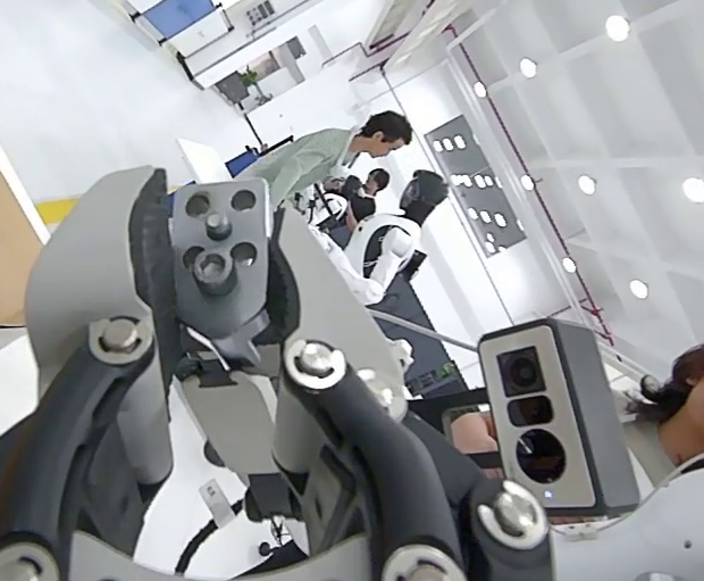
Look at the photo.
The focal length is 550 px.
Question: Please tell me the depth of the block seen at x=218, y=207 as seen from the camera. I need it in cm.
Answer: Approximately 12.0 centimeters.

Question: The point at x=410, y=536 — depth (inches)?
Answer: Close to 2.8 inches.

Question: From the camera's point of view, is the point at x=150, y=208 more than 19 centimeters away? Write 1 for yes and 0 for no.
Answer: 0

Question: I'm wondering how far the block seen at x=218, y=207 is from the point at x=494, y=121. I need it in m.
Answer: Looks like 7.707 meters.

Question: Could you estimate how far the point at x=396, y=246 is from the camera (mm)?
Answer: Close to 2369 millimeters.

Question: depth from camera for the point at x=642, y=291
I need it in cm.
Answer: Estimated at 683.0 centimeters.

